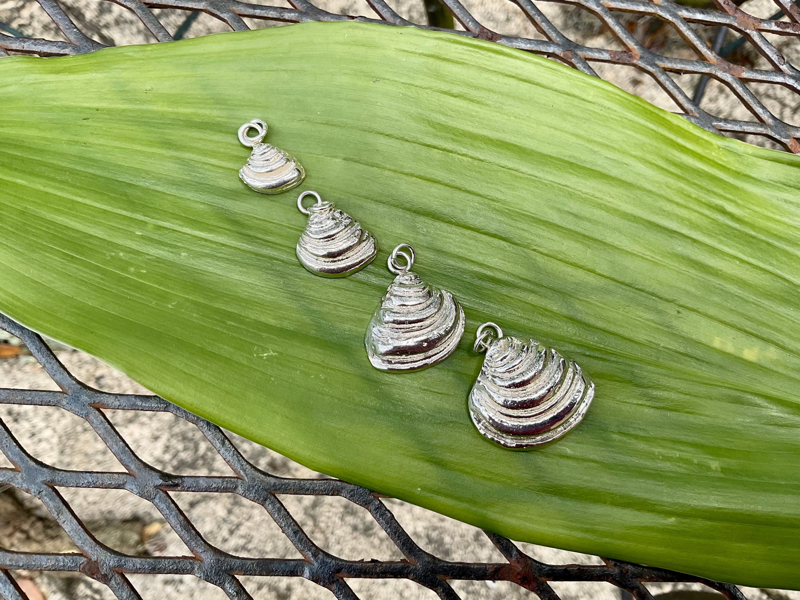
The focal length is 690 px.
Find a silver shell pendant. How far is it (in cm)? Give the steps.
Position in the image: (526, 392)
Edges: (475, 349), (578, 422)
Span in the image = √((578 − 475)² + (422 − 349)²) = 126 px
Physical span ≈ 2.7 cm
Distance = focal length × physical span / span in the image = 690 × 2.7 / 126 = 14.8 cm
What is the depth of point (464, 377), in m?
0.15
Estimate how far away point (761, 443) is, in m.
0.14
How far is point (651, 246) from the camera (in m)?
0.15
